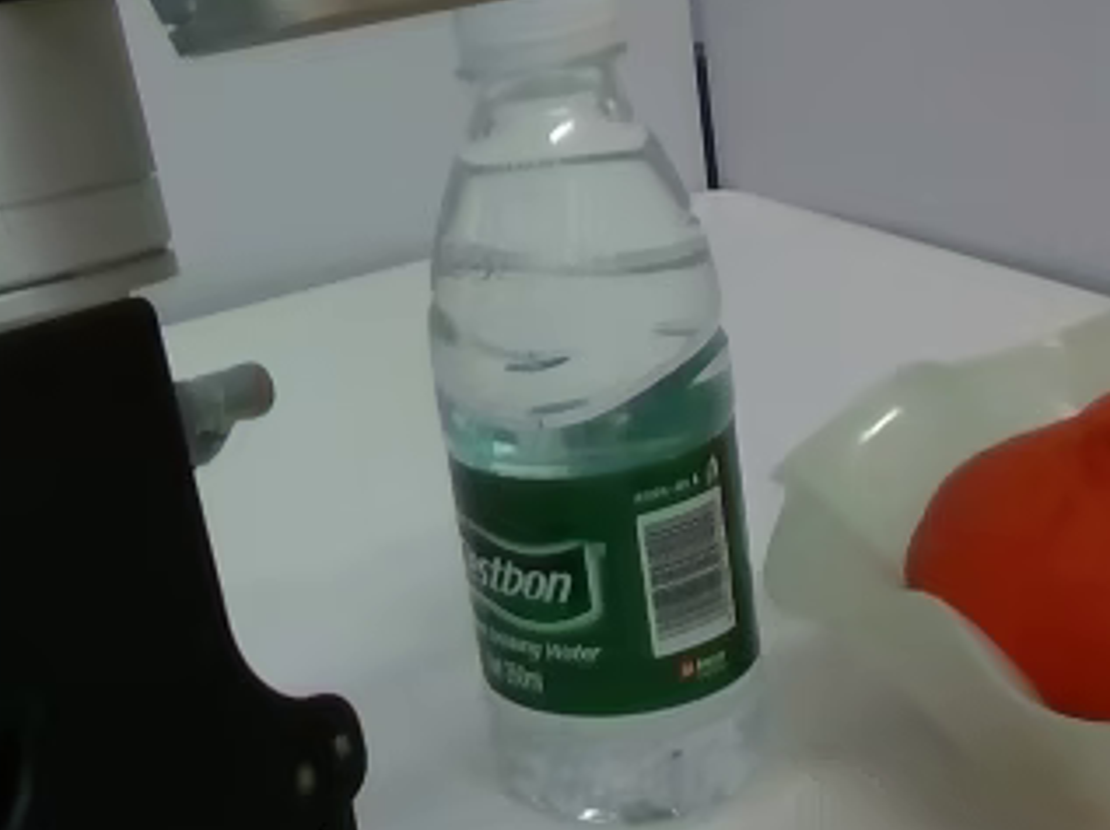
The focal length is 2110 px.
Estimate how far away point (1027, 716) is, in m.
0.379
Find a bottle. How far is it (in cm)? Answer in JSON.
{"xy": [586, 400], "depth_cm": 40.9}
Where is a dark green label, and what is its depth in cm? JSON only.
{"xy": [611, 579], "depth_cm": 41.9}
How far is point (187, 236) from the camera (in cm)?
88.0
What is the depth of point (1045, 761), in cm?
39.0
